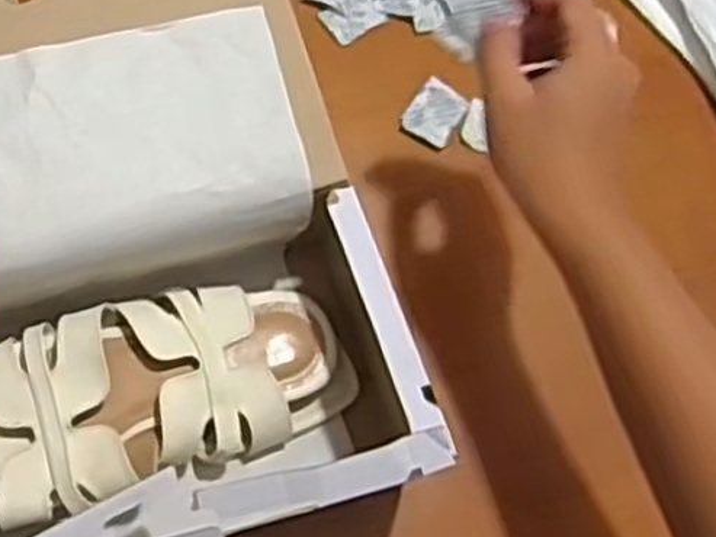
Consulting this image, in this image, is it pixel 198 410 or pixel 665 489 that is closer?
pixel 665 489

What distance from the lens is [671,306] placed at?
455mm

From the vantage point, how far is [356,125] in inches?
25.39

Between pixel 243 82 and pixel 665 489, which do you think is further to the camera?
pixel 243 82

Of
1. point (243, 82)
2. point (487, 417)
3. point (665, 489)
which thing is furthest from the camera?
point (487, 417)

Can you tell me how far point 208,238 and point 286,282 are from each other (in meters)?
0.099

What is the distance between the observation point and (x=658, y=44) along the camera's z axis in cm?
70.5

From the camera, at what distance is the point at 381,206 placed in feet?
2.056

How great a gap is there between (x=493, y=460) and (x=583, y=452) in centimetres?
4.9

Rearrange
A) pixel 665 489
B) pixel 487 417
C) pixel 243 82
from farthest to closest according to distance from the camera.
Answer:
pixel 487 417 → pixel 243 82 → pixel 665 489

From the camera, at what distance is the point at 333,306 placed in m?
0.588

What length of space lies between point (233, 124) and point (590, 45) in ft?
0.564

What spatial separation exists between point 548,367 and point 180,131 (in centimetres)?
25.6

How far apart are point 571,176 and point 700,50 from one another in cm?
26.9

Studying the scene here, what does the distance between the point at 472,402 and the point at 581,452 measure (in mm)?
62

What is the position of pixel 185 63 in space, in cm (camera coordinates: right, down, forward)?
(-9.0, -10.8, 50.1)

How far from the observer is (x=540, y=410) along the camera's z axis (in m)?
0.608

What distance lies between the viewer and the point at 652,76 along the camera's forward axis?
2.323 ft

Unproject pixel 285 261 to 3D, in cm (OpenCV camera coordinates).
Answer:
(-4.5, -0.4, 59.4)

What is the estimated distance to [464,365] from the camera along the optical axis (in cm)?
61.6

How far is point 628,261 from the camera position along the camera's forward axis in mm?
463

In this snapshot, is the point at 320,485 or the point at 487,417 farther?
the point at 487,417

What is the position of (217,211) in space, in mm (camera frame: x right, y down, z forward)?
(-72, -29, 496)
